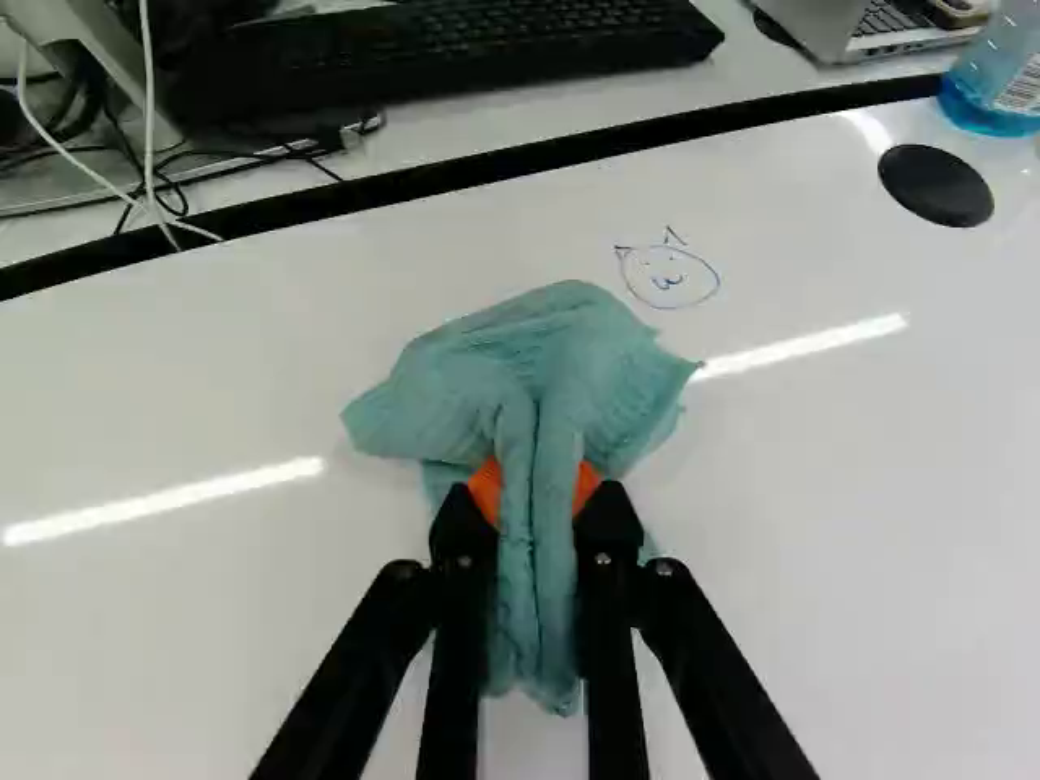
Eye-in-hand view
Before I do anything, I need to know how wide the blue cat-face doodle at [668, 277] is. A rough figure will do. 6 centimeters.
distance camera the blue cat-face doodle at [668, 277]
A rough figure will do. 26 centimeters.
